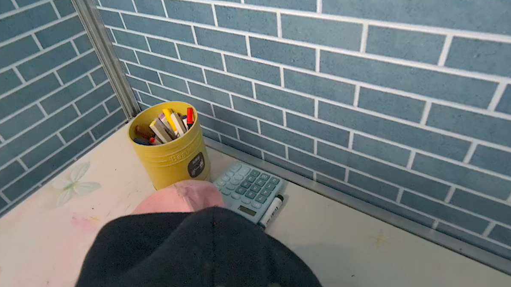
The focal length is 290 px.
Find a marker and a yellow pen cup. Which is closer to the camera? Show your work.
Marker: at (272, 210), depth ≈ 51.1 cm
Yellow pen cup: at (171, 144), depth ≈ 45.2 cm
Compare the depths: 45.2 < 51.1
Closer to the camera: yellow pen cup
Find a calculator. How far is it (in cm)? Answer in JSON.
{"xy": [248, 186], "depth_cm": 54.8}
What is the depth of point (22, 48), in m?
0.597
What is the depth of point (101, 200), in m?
0.590
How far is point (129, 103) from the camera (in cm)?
80.9
